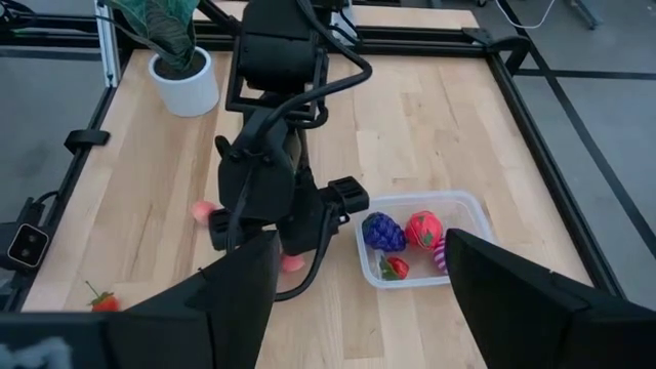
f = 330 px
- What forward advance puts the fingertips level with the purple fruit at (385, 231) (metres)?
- approx. 0.280 m
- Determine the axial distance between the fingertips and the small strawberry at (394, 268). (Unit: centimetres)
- approx. 25.7 cm
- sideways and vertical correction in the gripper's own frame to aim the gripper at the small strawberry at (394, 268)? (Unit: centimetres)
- 7.0 cm to the right, 18.7 cm down
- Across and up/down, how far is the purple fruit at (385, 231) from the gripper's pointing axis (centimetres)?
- 6.1 cm to the right, 14.7 cm down
